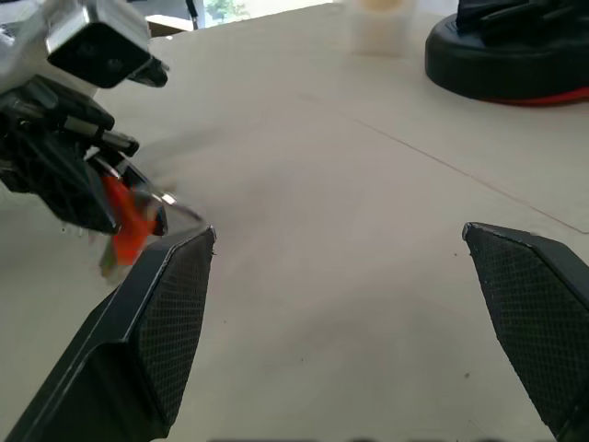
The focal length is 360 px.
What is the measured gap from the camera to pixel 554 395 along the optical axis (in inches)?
2.66

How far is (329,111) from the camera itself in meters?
0.37

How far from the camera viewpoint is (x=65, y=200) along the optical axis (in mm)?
161

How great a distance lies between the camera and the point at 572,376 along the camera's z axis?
64mm

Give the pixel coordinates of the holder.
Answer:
(129, 231)

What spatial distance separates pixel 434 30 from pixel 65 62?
38.5 centimetres

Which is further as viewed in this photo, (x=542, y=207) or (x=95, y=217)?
(x=542, y=207)

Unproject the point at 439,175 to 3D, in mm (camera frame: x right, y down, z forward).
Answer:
(113, -34, 274)

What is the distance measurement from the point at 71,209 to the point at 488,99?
0.39 m

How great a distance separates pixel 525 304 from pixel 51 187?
0.18 meters

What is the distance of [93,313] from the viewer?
2.51 inches

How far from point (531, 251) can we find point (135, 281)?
8.0 cm

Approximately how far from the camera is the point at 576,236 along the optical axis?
215 millimetres

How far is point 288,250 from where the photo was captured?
21.8cm

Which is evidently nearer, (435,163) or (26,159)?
(26,159)

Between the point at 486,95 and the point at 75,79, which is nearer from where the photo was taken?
the point at 75,79

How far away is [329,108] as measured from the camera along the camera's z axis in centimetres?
38.3

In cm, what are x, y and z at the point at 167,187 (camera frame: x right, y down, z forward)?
(-9.3, -2.6, 27.8)
